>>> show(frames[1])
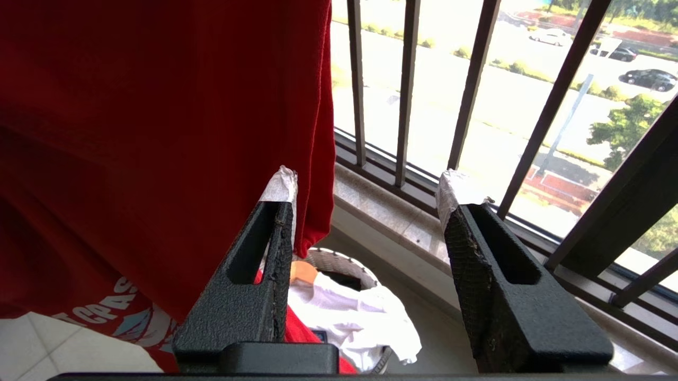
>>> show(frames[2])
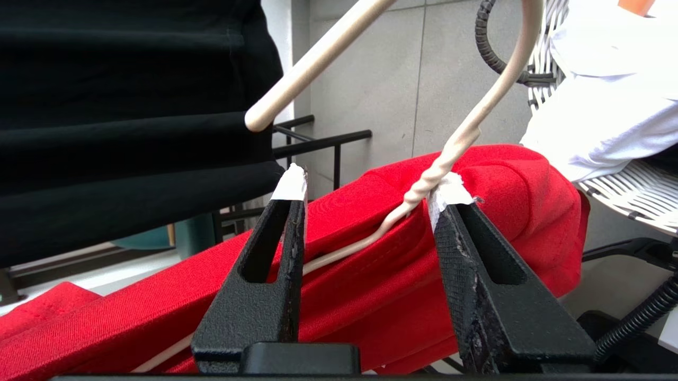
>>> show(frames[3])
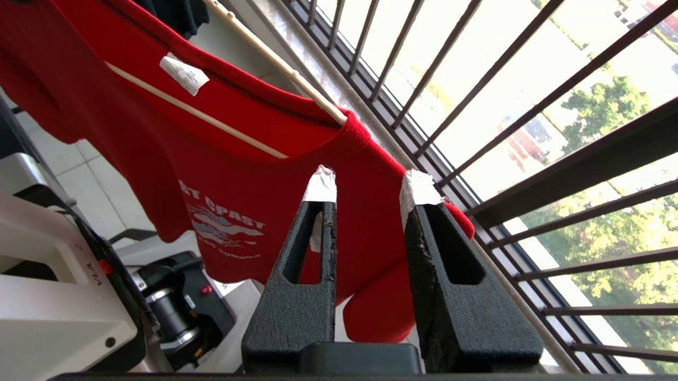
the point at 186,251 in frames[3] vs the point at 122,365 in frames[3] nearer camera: point at 122,365 in frames[3]
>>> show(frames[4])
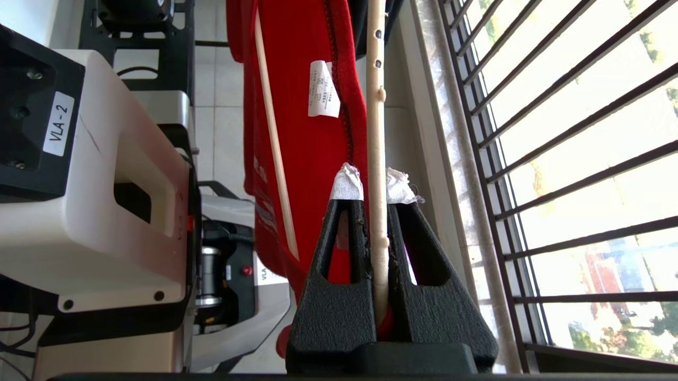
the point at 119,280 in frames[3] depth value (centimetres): 47.0
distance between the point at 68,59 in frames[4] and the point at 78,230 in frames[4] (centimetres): 12.1
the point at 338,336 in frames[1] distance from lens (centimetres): 68.4
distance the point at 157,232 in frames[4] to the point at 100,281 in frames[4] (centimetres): 7.2
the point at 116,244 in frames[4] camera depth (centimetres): 27.1
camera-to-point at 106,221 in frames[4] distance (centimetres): 26.0
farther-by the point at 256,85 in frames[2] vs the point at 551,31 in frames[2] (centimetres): 12.9
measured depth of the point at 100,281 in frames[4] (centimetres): 34.4
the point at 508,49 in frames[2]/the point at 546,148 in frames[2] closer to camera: point at 546,148 in frames[2]
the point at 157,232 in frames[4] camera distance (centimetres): 35.9
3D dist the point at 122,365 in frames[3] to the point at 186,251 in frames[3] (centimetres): 68.9
